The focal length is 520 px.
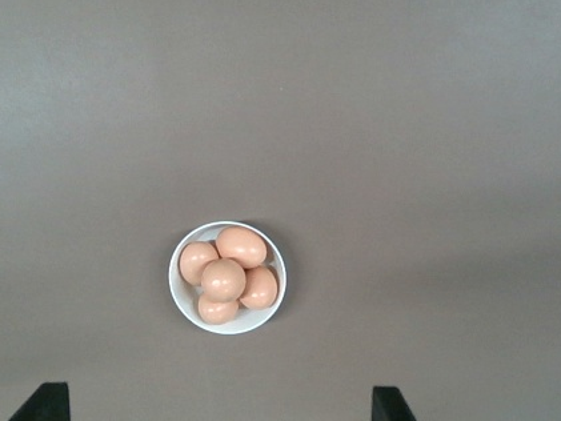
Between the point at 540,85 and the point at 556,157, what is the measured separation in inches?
3.00

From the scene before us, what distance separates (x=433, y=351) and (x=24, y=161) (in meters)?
0.49

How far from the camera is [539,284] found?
22.31 inches

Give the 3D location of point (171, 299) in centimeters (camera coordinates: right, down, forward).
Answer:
(-12.2, 9.9, 57.1)

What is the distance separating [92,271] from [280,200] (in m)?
0.22

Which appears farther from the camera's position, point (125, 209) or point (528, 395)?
point (528, 395)

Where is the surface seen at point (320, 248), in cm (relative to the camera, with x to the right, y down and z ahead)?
(4.3, 4.1, 56.0)

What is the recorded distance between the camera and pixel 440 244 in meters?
0.56

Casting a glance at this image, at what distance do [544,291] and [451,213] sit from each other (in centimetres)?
13.6

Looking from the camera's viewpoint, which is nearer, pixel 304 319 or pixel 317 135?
pixel 317 135

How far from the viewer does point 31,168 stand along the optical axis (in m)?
0.54

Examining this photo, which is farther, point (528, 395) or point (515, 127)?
point (528, 395)

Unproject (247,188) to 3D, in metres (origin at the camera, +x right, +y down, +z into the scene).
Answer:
(-0.036, -0.023, 0.548)

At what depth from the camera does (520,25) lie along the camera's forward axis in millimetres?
519

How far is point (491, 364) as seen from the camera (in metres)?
0.58

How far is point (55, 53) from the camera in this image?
20.56 inches

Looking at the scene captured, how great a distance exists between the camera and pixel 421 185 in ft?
1.80

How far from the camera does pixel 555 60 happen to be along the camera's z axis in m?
0.53

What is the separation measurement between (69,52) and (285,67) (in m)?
0.22

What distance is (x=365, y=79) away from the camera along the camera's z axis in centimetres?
52.8

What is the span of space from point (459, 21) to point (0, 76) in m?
0.47
